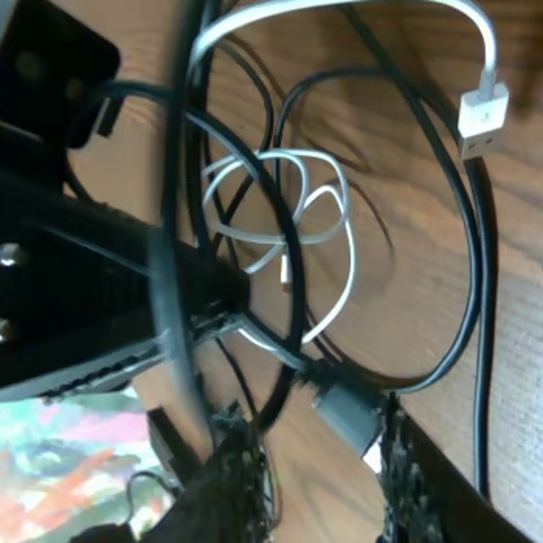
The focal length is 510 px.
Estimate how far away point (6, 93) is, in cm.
15.4
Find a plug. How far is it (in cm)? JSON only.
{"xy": [484, 106], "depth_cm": 17.2}
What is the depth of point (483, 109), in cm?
17.3
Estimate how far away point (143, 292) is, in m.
0.132
